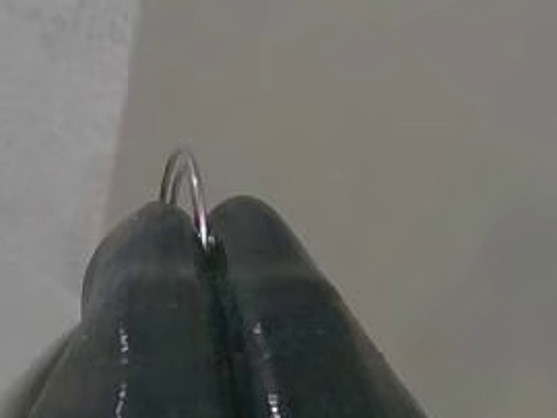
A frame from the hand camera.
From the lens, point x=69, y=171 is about 11in away.
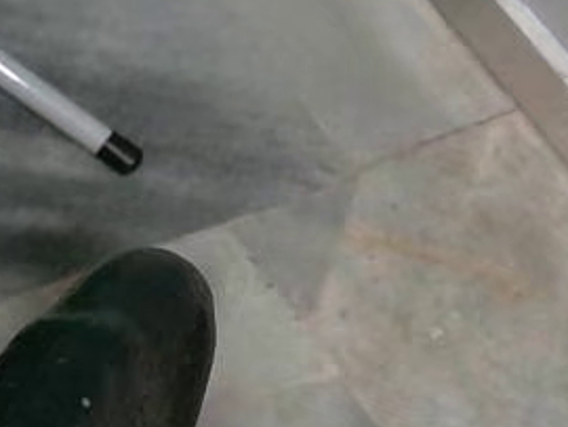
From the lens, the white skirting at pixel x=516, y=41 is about 30in away.
